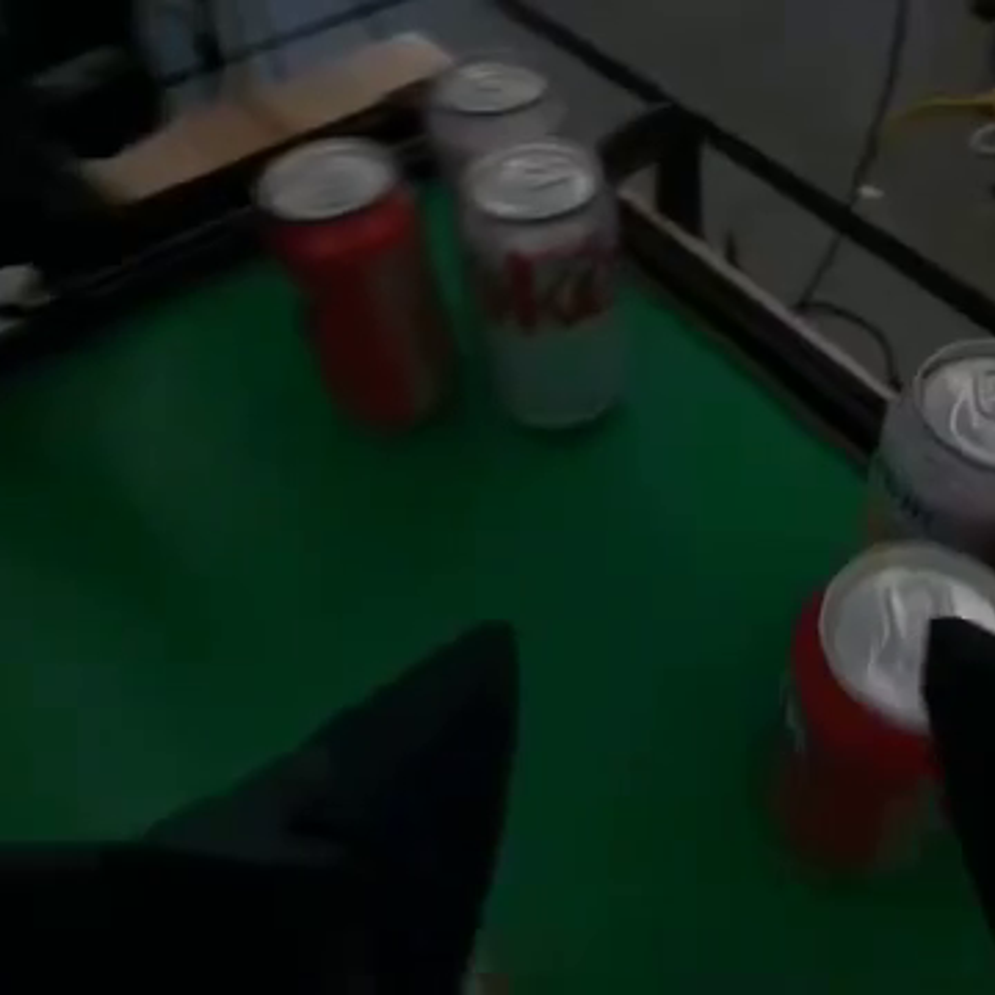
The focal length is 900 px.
From the fingertips, how far forward (along the gripper axis) is the red can @ (874, 692)? Give it in centimeters. A rough figure will do. Tell me briefly.
Answer: 10 cm ahead.
How far should you strafe to line up with the red can @ (874, 692)? Give it in centimeters. A rough figure will do. Tell me briefly.
Answer: For the red can @ (874, 692): 6 cm to the right.
In the robot's wrist image, does the tool tip move up or down to aim at the red can @ (874, 692)? Tell me briefly.
Answer: Down, toward the red can @ (874, 692).
